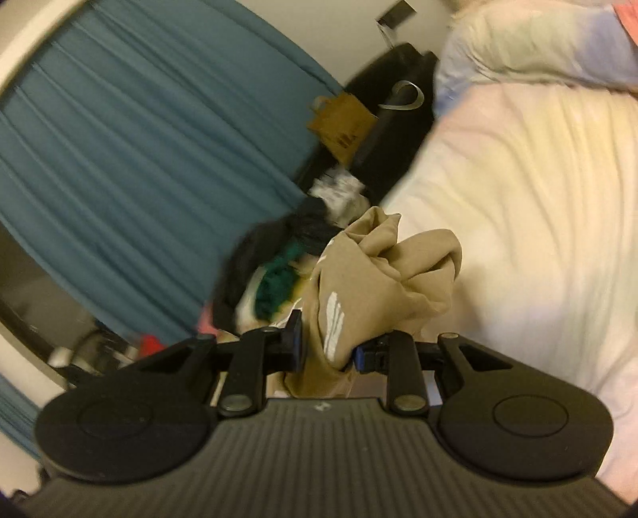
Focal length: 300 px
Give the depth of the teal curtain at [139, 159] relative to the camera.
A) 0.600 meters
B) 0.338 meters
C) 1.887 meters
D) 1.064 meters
D

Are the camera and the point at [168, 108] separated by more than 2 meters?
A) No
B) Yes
A

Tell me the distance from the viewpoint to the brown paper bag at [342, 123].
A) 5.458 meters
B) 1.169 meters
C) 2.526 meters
B

